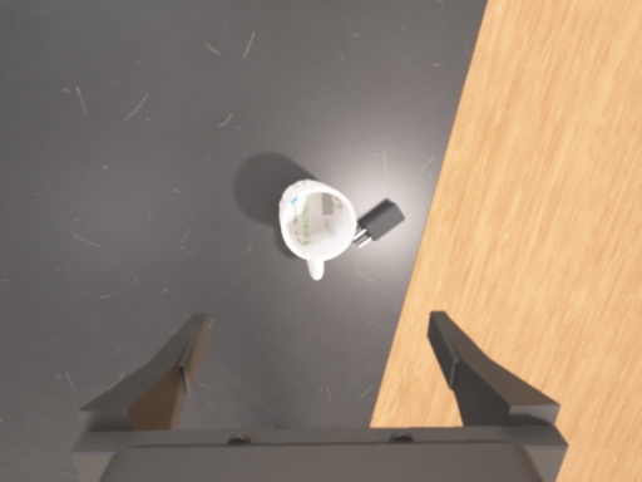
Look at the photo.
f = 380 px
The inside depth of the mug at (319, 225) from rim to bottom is 7.3 cm.
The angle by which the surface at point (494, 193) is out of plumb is 90 deg.
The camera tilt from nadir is 20 deg.
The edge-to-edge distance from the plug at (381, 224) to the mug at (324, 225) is 3.0 cm.
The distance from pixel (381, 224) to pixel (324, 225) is 6.8 cm.
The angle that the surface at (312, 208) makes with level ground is 0 deg.
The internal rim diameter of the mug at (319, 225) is 6.6 cm.
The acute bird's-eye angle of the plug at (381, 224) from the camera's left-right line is 35 deg.
